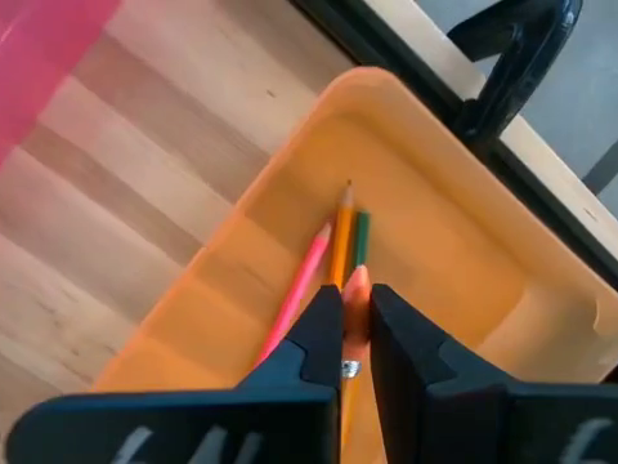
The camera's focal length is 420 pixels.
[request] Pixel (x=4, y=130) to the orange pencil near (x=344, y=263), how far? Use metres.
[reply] 0.184
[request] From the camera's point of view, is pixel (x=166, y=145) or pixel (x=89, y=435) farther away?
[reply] pixel (x=166, y=145)
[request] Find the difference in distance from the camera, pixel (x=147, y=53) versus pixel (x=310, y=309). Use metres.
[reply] 0.117
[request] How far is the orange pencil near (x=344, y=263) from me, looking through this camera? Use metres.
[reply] 0.232
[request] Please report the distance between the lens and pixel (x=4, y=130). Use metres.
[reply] 0.206
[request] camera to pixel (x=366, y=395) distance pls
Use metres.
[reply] 0.261
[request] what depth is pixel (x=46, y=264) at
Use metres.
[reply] 0.223
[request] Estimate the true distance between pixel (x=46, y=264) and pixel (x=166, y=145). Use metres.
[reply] 0.091
